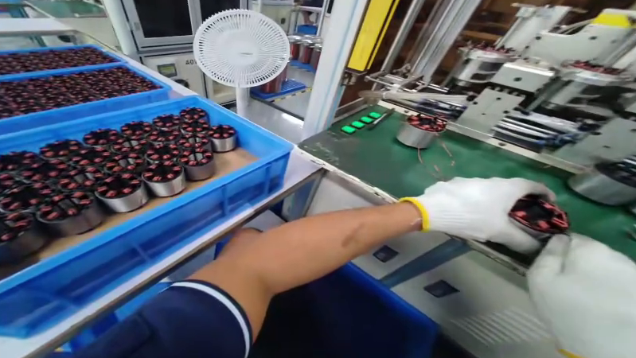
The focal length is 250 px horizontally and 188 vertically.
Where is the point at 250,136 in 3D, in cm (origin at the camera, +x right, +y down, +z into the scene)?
(-14.8, -12.3, 51.9)

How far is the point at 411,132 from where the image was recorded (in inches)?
17.98

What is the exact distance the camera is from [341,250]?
0.291 meters

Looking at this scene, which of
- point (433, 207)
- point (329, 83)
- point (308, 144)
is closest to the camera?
point (433, 207)

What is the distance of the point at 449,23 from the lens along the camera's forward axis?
0.849m

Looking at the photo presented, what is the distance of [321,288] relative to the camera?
3.601ft

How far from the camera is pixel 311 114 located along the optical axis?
1.995ft

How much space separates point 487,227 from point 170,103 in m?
0.637

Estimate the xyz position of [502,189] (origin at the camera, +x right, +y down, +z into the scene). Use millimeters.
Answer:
(202, 9, 318)

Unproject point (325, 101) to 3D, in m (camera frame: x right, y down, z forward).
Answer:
(0.018, -0.236, 0.541)

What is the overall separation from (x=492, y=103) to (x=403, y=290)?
810mm

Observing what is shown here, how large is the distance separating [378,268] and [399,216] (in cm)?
71.8

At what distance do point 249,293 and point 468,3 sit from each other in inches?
48.41

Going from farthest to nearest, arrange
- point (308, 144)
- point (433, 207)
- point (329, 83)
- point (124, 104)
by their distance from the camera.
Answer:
point (124, 104)
point (329, 83)
point (308, 144)
point (433, 207)

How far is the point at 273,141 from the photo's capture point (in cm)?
47.3

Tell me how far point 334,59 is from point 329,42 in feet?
0.148

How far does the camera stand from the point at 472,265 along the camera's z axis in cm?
70.9

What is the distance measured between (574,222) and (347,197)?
51.2cm

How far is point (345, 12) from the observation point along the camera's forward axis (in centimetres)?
37.2

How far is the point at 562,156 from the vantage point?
464 millimetres

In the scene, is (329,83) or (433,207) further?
(329,83)
